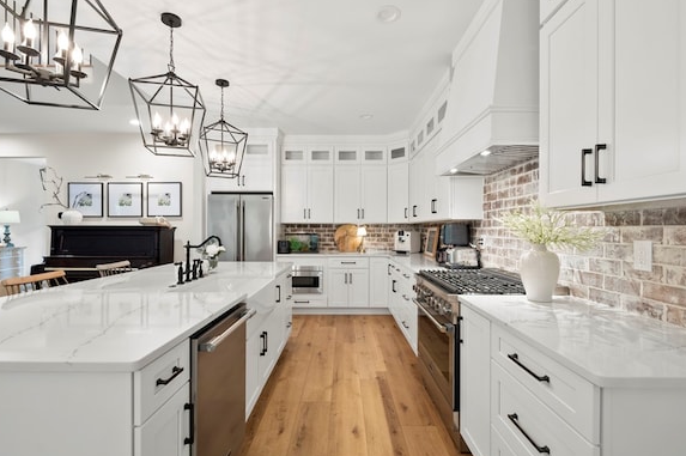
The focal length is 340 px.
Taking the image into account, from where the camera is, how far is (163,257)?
206 inches

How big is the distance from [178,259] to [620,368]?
5.86 m

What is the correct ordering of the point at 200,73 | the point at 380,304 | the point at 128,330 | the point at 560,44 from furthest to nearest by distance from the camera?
the point at 380,304 → the point at 200,73 → the point at 560,44 → the point at 128,330

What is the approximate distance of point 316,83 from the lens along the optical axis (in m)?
3.40

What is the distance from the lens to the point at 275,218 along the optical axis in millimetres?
4982

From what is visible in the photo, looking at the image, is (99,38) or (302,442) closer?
(302,442)

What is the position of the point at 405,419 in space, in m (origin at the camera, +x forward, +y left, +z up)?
(2.27, -0.42, -1.29)

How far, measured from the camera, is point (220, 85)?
137 inches

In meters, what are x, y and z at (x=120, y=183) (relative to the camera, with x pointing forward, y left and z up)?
(5.72, 3.74, 0.74)

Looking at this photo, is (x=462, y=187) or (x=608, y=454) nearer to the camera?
(x=608, y=454)

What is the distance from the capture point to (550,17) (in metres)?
1.60

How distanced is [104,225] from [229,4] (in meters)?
4.71

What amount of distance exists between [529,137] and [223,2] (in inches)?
82.7

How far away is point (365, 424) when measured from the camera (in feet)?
7.27

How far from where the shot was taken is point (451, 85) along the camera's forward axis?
2.73 m

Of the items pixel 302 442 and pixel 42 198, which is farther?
pixel 42 198

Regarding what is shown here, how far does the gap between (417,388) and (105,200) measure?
5.74 meters

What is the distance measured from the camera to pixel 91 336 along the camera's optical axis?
3.69 ft

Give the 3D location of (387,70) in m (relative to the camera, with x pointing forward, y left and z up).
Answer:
(3.11, -0.41, 1.45)

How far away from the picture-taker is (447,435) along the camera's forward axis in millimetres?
2095

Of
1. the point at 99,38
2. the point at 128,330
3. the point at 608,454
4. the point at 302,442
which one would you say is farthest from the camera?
the point at 99,38

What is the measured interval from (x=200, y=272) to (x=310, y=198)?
292 cm

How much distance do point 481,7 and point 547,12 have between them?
692 mm
